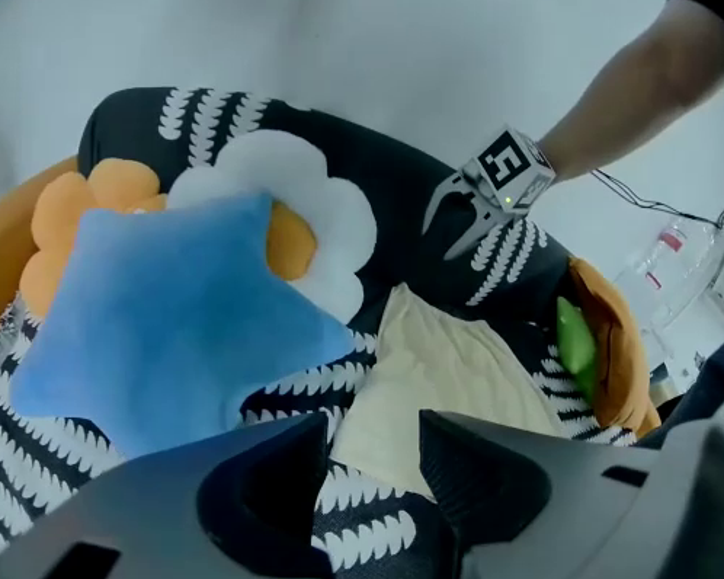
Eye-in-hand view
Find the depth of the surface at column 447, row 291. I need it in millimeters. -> Around 534 mm
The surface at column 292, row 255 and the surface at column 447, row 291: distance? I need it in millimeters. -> Around 394 mm
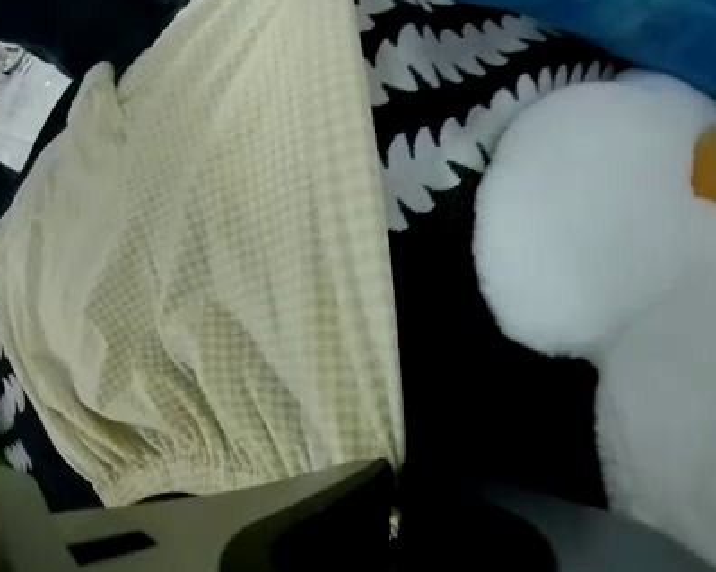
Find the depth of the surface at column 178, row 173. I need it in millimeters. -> Around 162 mm
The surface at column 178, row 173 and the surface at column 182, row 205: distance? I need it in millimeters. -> Around 24 mm
